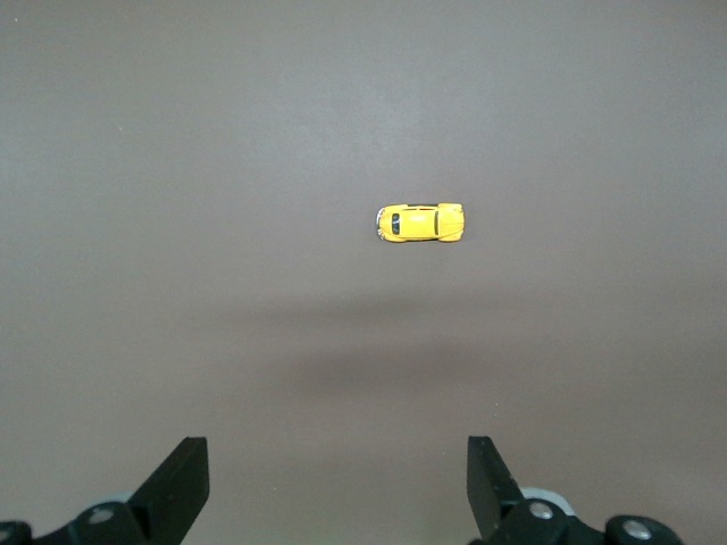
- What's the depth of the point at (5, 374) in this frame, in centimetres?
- roughly 61.8 centimetres
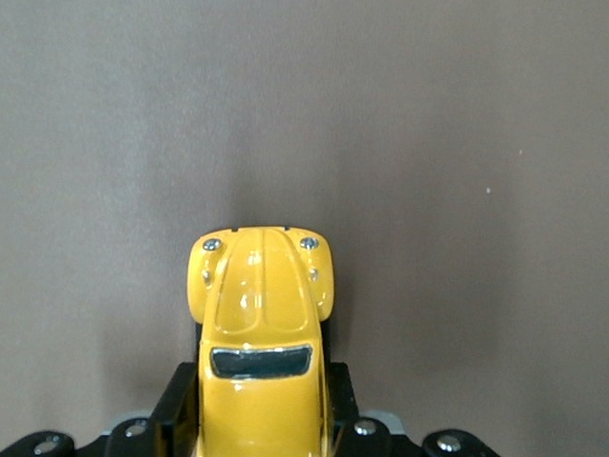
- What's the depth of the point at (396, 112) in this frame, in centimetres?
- roughly 16.9 centimetres
